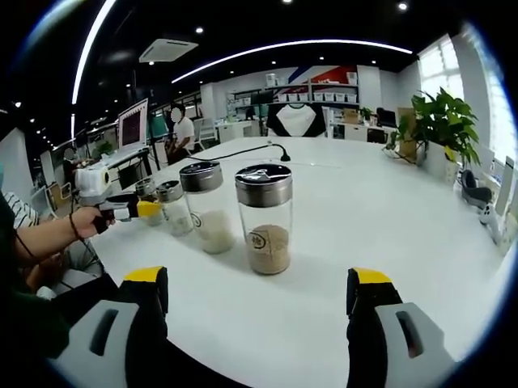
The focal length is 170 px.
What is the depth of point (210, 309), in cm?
15.0
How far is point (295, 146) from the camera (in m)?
0.817
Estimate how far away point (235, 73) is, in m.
4.835
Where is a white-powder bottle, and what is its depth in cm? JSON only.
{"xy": [263, 185], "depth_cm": 14.2}
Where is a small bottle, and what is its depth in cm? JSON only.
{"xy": [200, 178], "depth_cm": 18.4}
